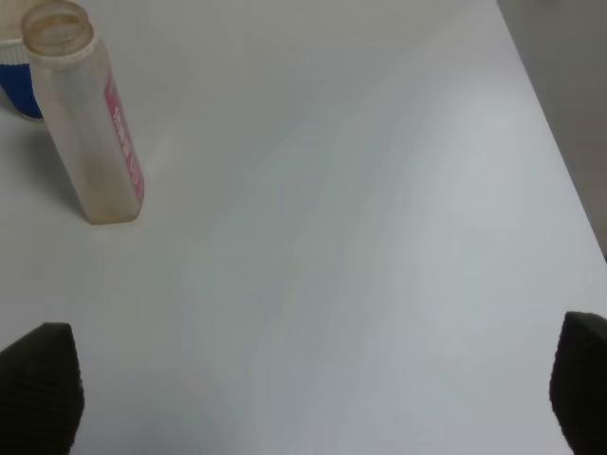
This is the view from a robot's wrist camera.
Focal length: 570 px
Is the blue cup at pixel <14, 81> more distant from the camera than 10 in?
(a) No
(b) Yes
b

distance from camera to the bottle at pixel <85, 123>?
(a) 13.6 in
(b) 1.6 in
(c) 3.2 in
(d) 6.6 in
a

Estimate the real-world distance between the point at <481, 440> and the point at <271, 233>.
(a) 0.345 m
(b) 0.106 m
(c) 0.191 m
c

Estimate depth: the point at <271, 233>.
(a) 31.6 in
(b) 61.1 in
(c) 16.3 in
c

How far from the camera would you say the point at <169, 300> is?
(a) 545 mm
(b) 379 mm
b

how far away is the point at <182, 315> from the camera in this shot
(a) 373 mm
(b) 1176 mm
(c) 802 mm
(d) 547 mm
a

